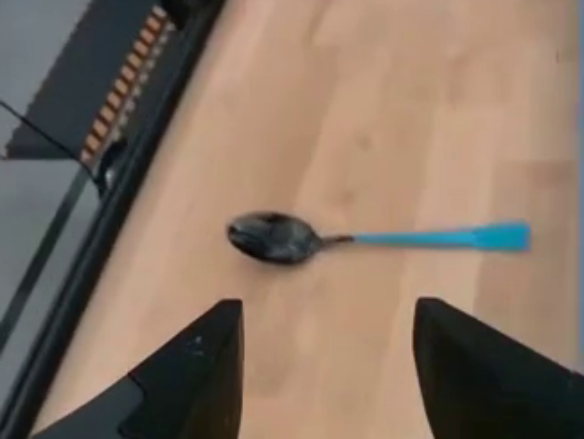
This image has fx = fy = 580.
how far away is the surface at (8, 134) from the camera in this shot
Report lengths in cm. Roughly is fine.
About 216 centimeters.
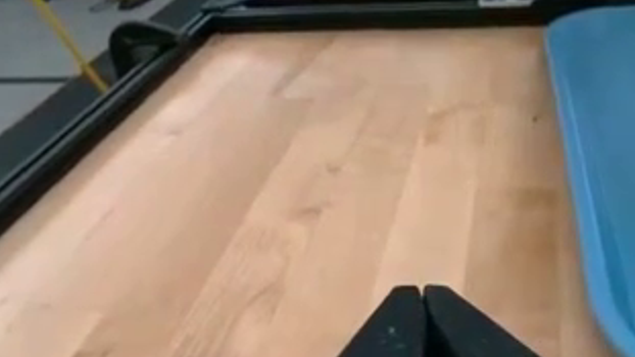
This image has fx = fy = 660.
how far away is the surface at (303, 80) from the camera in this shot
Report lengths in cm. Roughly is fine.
About 59 centimeters.
